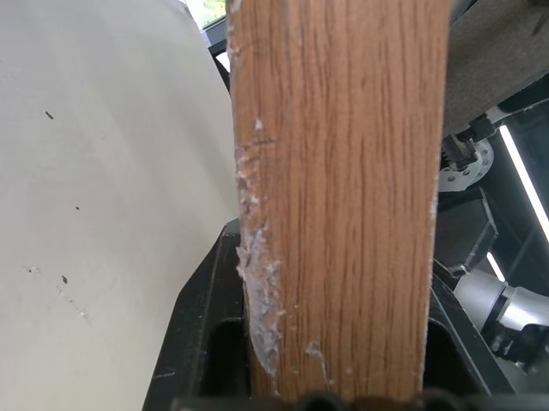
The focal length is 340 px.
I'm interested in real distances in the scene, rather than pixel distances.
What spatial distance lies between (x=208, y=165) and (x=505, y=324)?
27.4 centimetres

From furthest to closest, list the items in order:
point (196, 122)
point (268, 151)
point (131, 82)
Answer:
point (196, 122)
point (131, 82)
point (268, 151)

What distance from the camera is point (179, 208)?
23.8cm

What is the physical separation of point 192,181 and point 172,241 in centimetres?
6.8

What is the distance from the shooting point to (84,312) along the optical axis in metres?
0.141

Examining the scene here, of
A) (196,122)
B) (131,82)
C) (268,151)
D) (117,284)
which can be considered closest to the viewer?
(268,151)

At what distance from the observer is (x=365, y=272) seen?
5.5cm

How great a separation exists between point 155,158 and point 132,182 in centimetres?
3.6

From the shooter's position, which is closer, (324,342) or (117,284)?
(324,342)

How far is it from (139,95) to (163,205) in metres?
0.090

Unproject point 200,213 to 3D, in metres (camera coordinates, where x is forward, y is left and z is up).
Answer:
(0.259, 0.056, -0.005)

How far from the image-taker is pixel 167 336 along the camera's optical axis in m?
0.061

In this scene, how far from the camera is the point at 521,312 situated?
25.1cm

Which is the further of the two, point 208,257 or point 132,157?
point 132,157

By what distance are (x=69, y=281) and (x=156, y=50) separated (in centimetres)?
24.2

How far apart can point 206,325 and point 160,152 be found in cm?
20.5

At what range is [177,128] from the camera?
286 mm

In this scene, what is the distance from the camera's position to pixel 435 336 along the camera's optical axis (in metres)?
0.064

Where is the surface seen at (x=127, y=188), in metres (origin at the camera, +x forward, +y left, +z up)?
(0.198, 0.086, 0.010)

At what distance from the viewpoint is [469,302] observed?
25.8 cm

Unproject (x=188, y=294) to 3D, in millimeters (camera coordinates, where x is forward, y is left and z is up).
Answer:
(66, 17, -17)

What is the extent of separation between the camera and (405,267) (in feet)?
0.180

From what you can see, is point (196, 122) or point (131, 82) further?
point (196, 122)
